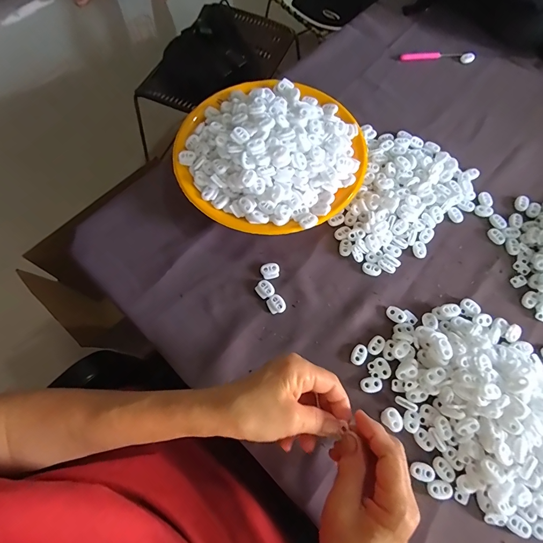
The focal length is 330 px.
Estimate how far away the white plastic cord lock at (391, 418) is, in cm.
33.4
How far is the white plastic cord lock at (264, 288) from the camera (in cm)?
39.1
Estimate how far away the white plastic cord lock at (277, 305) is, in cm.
38.5
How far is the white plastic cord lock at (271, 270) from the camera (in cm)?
39.7
